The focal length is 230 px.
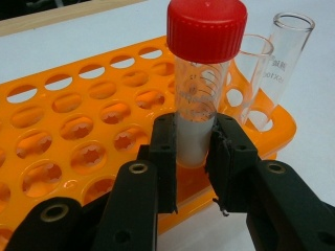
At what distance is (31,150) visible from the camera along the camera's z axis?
0.400 feet

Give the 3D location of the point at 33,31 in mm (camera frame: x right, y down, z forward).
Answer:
(-171, -121, 291)

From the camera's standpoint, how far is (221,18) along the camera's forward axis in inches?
1.87

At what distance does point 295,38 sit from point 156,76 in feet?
0.289

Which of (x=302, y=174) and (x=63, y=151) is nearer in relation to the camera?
(x=63, y=151)

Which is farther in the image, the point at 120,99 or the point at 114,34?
the point at 114,34

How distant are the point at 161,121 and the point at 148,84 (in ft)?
0.207

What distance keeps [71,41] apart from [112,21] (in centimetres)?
6.4

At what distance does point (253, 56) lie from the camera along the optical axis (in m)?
0.085

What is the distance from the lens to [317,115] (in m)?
0.193

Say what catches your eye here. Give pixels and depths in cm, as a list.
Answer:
- orange rack [29, 126]: 13.3 cm
- red-capped tube [201, 89]: 6.5 cm

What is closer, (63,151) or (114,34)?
(63,151)

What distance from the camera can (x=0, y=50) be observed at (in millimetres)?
263

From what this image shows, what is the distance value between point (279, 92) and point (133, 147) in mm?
80

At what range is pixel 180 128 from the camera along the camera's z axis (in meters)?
0.083

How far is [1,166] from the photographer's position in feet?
0.368

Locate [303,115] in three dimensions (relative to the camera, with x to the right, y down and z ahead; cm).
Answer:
(11.8, -0.9, 19.4)

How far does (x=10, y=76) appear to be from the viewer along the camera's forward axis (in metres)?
0.232
